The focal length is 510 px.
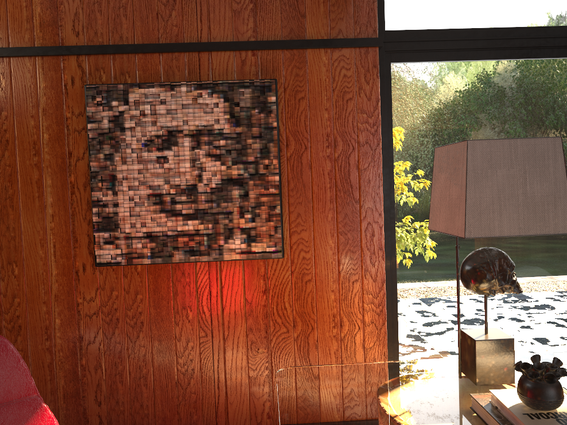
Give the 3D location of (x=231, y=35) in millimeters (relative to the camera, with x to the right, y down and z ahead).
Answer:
(-253, -861, 2484)

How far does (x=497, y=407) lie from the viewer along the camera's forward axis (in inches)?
50.5

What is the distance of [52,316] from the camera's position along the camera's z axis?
8.26ft

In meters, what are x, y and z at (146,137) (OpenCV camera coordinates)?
(-0.65, -0.36, 2.43)

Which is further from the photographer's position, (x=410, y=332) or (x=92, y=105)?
(x=410, y=332)

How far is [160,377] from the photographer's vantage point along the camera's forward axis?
8.36 feet

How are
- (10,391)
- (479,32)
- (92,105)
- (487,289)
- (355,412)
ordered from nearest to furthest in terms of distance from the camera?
(10,391), (355,412), (487,289), (92,105), (479,32)

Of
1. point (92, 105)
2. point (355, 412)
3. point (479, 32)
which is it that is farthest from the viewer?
point (479, 32)

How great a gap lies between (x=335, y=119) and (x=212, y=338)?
1.25 meters

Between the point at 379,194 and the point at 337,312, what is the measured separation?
64 cm

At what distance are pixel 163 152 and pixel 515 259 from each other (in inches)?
74.4

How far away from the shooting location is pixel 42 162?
2.48 meters

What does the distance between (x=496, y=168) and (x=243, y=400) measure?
1.77 metres

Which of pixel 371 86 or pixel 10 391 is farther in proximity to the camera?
pixel 371 86

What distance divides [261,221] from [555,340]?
66.9 inches

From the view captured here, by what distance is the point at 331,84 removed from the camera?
2.52 metres

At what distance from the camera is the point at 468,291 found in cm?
267

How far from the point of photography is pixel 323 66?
251 cm

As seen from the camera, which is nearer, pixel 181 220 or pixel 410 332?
pixel 181 220

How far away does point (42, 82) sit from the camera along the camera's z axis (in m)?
2.46

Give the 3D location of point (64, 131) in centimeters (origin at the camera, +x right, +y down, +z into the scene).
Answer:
(-106, -39, 247)

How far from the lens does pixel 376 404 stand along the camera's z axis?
4.68 feet

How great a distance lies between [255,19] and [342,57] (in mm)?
461
